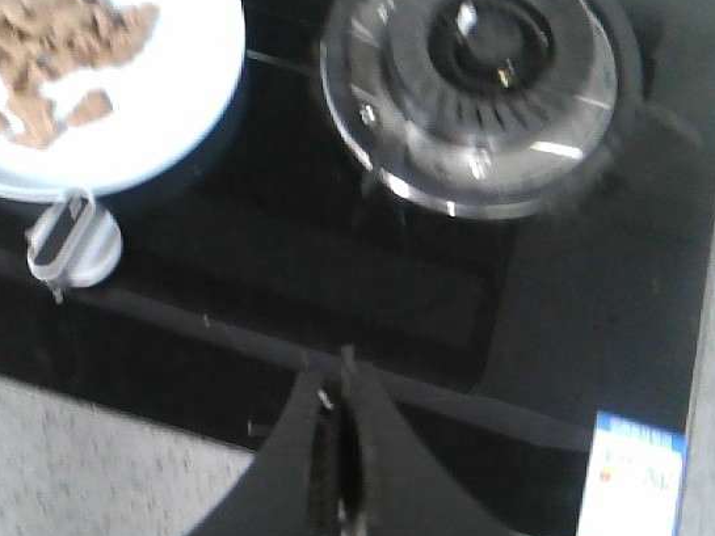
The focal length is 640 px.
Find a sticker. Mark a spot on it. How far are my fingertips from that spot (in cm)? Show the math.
Where the fingertips would meet: at (343, 418), depth ≈ 11.7 cm
Sticker: at (631, 486), depth ≈ 31.5 cm
Ahead = object depth - fingertip depth = 31.5 - 11.7 = 19.8 cm
Right of the fingertips ≈ 14.4 cm
Down from the fingertips ≈ 8.7 cm
Distance = √(ahead² + right² + down²) = √(19.8² + 14.4² + 8.7²) = 26.0 cm
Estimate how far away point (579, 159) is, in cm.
35.3
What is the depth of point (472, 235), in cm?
34.6
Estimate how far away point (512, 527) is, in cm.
30.8
